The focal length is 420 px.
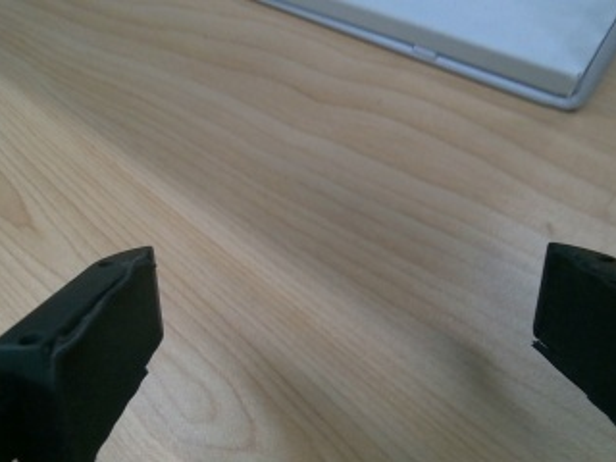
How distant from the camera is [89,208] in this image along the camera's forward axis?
0.16 meters

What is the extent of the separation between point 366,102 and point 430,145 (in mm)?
31

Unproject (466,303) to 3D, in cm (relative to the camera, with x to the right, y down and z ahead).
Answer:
(4.7, 2.1, 12.3)

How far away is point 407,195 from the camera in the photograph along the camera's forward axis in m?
0.14

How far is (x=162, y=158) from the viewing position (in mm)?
165

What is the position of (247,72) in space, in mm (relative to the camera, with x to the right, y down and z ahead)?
(-26, -68, 180)

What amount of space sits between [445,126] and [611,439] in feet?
0.35

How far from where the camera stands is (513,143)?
5.72 inches

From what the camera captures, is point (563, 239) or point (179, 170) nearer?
point (563, 239)

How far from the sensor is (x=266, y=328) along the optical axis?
12.8 centimetres

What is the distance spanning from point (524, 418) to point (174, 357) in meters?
0.10

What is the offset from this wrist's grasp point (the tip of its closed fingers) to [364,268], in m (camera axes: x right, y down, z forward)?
(0.009, 0.003, 0.020)

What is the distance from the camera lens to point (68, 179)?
0.17m

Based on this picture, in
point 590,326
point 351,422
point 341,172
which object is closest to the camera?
point 590,326

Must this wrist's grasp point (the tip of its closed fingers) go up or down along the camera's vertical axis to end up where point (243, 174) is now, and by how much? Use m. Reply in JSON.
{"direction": "up", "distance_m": 0.030}

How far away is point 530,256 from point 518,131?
48mm

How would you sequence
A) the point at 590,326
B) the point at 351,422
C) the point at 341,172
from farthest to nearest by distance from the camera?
the point at 341,172, the point at 351,422, the point at 590,326

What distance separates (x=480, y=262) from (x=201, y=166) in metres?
0.10

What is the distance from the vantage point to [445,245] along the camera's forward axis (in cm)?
13.2

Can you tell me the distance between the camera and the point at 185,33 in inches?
7.75

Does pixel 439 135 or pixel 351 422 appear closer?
pixel 351 422

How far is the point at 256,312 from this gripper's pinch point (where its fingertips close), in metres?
0.04

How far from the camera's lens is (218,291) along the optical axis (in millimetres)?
136

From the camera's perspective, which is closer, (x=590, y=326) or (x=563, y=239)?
(x=590, y=326)

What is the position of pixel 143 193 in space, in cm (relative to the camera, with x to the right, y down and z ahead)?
(-6.2, -1.4, 15.8)

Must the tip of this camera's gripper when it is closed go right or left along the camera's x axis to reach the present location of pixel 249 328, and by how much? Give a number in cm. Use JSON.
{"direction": "left", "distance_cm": 2.7}
